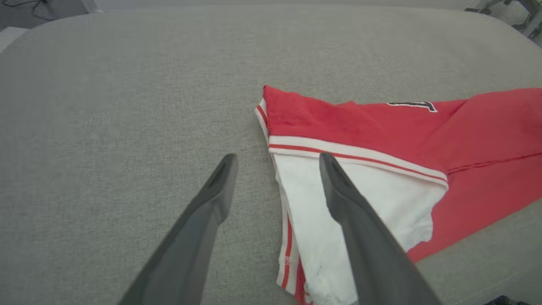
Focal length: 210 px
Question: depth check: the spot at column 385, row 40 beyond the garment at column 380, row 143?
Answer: Yes.

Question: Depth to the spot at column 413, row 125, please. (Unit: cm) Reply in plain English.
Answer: From the lens, the spot at column 413, row 125 is about 21.6cm away.

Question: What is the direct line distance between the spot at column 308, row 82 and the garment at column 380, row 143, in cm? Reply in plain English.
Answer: Between the spot at column 308, row 82 and the garment at column 380, row 143, the distance is 10.6cm.

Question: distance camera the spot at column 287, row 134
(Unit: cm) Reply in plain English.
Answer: The distance between the lens and the spot at column 287, row 134 is 18.2cm.

